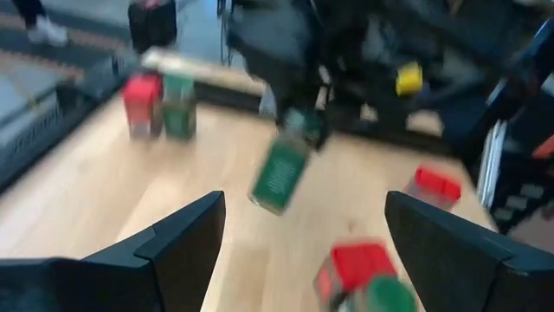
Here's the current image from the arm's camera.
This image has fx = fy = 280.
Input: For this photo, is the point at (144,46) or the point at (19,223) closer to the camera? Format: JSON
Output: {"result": "point at (19,223)"}
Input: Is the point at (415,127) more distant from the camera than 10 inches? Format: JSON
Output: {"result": true}
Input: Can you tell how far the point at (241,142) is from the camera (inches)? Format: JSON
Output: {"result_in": 20}
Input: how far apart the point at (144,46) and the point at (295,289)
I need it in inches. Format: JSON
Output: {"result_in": 95}
